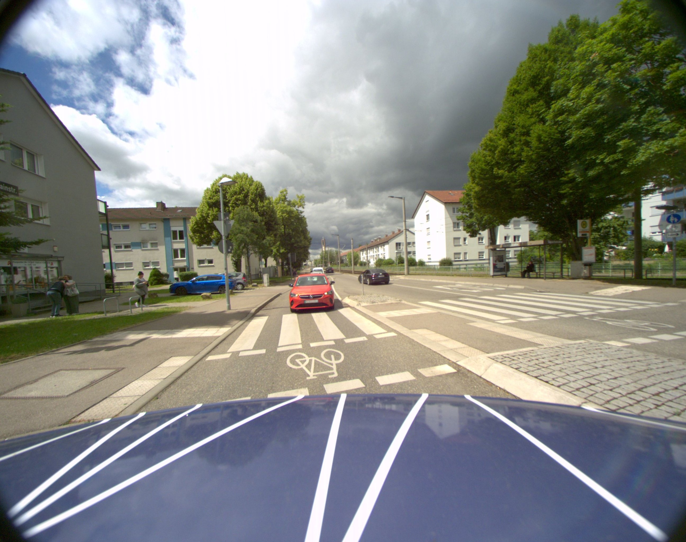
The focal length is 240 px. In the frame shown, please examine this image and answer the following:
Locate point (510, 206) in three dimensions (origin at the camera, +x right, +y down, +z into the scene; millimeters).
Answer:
(11063, -4477, 16053)

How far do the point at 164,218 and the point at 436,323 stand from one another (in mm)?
39007

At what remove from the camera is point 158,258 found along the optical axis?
33.4 m

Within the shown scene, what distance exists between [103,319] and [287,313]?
23.2ft

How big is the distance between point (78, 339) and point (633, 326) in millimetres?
13490

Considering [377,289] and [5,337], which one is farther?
[377,289]

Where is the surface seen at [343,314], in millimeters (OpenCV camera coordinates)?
(-18, 1457, 8718)

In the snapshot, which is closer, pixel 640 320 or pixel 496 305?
pixel 640 320

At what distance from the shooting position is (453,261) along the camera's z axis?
39.8 metres

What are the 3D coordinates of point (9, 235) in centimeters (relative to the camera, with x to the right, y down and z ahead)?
(-1651, -189, 1187)

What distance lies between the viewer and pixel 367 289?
17.3 meters

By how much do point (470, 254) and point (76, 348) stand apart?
47.7m

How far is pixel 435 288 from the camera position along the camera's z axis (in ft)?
51.5

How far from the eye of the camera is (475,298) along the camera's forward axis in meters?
10.9

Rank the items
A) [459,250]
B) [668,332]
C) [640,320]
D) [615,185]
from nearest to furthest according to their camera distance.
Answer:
1. [668,332]
2. [640,320]
3. [615,185]
4. [459,250]

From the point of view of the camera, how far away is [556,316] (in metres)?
7.00

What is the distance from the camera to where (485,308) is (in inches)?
338

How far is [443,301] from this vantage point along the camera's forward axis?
1070 centimetres

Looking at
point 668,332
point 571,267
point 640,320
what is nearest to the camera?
point 668,332

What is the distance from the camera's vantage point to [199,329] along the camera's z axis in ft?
23.9

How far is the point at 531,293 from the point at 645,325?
6440 mm

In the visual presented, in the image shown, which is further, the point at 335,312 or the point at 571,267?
the point at 571,267

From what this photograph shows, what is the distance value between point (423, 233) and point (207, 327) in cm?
4946
